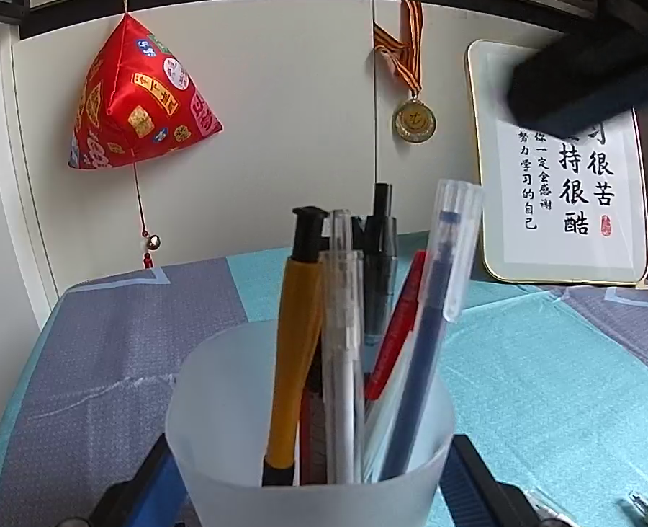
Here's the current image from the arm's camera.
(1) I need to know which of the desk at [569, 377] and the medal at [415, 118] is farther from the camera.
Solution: the medal
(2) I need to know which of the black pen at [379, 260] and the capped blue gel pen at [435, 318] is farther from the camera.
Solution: the black pen
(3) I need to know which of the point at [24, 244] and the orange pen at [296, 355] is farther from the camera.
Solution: the point at [24, 244]
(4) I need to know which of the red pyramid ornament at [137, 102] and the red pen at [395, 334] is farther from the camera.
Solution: the red pyramid ornament
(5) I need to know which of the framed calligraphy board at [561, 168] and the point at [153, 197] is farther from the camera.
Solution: the point at [153, 197]
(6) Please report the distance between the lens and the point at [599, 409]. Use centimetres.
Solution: about 21.9 centimetres
